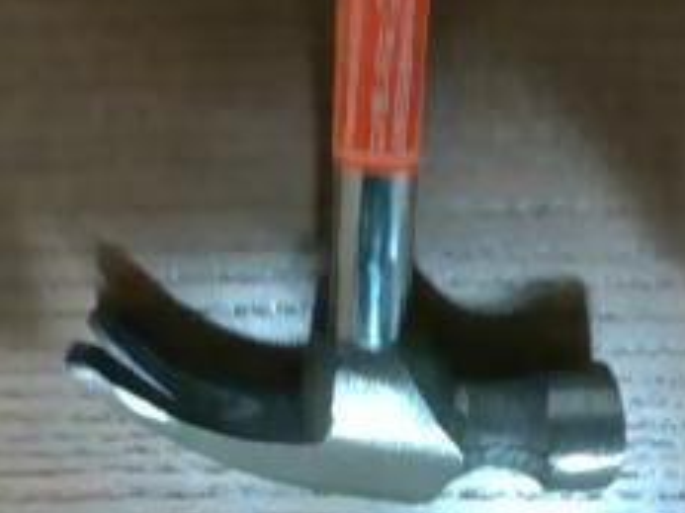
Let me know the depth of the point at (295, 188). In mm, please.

around 119mm

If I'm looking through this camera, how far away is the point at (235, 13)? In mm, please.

around 112mm

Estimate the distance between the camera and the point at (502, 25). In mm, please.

around 112mm

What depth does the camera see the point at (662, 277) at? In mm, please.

around 122mm

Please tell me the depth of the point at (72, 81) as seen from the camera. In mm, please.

around 115mm

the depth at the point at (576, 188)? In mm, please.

around 118mm

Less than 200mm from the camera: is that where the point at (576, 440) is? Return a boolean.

true

